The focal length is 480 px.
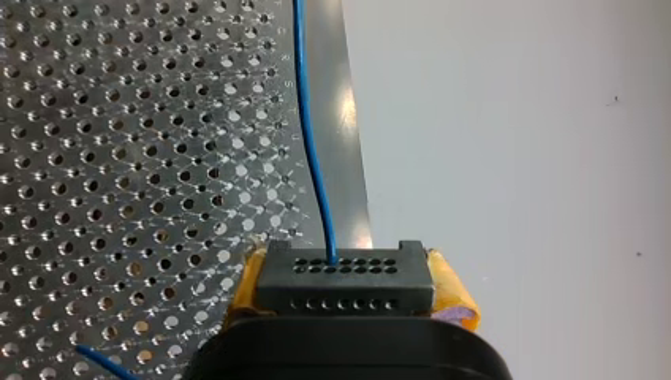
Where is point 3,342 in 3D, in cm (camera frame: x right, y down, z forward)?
(-21.5, 9.0, 30.7)

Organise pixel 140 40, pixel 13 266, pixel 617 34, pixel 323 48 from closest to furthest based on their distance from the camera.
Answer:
pixel 13 266 < pixel 140 40 < pixel 323 48 < pixel 617 34

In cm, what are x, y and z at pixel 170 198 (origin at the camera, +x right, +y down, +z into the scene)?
(-11.7, -0.3, 33.4)

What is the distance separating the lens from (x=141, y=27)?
33.7 centimetres

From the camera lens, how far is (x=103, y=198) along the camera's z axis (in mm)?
326

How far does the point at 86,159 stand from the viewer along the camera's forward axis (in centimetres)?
32.5

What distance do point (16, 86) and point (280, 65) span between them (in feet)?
0.58

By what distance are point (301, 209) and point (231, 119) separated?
83 mm

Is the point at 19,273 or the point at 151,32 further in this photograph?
the point at 151,32

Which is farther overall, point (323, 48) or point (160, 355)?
point (323, 48)

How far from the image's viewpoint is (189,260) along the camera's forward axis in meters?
0.34

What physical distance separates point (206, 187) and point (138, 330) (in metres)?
0.11

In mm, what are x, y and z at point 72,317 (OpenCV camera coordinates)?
(-176, 76, 317)

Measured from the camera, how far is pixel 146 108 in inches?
13.17

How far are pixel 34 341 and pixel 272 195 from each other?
182mm

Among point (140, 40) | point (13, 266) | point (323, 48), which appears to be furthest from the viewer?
point (323, 48)

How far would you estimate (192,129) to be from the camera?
341 millimetres

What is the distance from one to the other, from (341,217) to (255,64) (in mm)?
131

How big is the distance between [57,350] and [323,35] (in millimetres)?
289

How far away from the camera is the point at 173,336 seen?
330 millimetres

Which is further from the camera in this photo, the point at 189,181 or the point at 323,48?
the point at 323,48

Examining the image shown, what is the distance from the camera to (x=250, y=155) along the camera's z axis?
13.83 inches

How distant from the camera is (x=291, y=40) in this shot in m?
0.36
